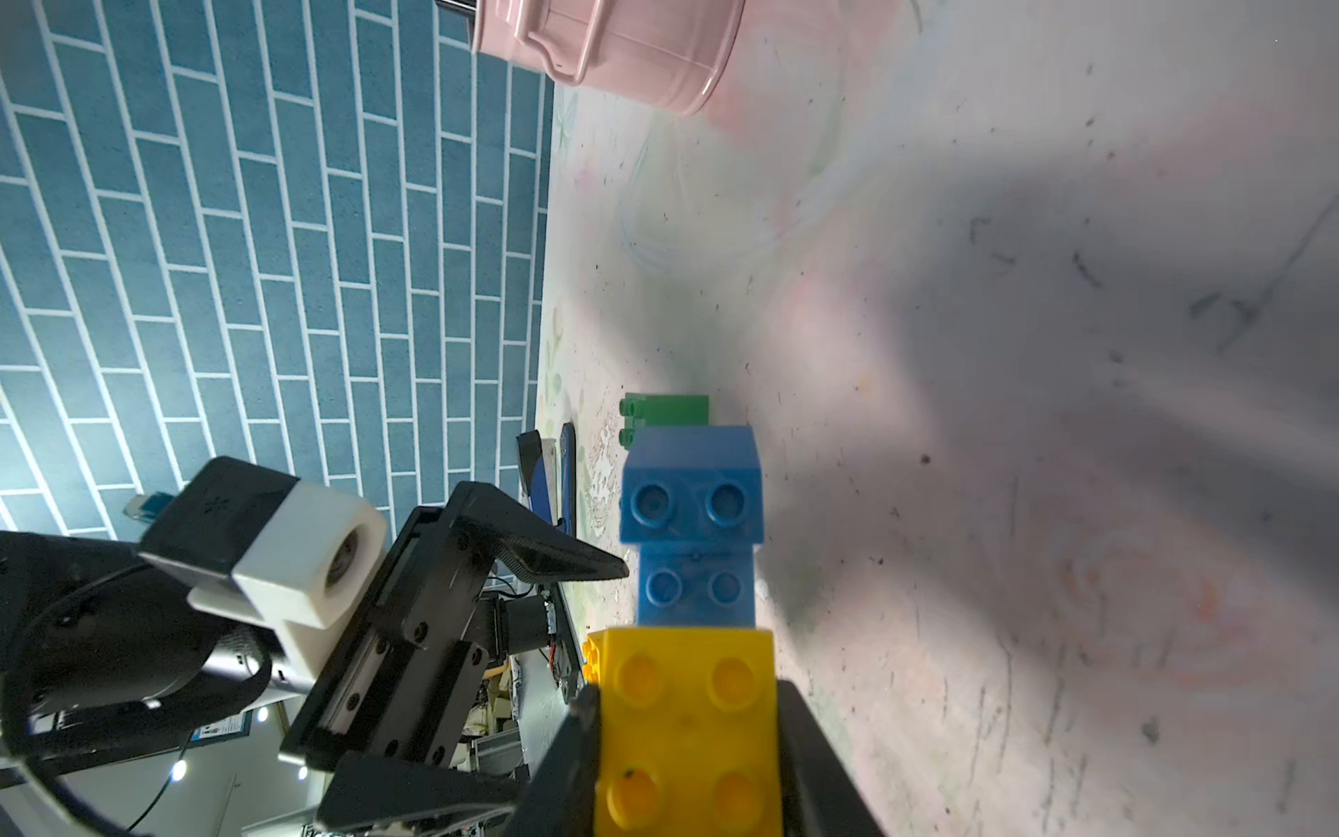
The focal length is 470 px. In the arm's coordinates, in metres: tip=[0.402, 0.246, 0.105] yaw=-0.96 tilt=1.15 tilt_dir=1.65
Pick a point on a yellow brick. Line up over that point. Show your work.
Yellow brick: pixel (687, 725)
Spot straight below the gripper: (966, 623)
Offset right in the image ≈ 0.014 m (as if seen from straight overhead; perspective puts the point's pixel left of the landing spot)
Offset up in the image ≈ 0.005 m (as if seen from straight overhead; perspective puts the point's pixel below the landing spot)
Image right, in the arm's axes = (cos(yaw), sin(yaw)) = (cos(-0.96), sin(-0.96)) = (0.574, -0.819)
Image up, in the arm's axes = (-sin(yaw), cos(yaw)) = (0.819, 0.574)
Move = offset right * image right + offset up * image up = 0.014 * (0.574, -0.819) + 0.005 * (0.819, 0.574) = (0.012, -0.009) m
Target = tip + move = (0.402, 0.246) + (0.012, -0.009) = (0.414, 0.237) m
Distance to move = sqrt(0.012^2 + (-0.009)^2) = 0.015 m
Lined up already (within 0.02 m)? 0.015 < 0.02, so yes
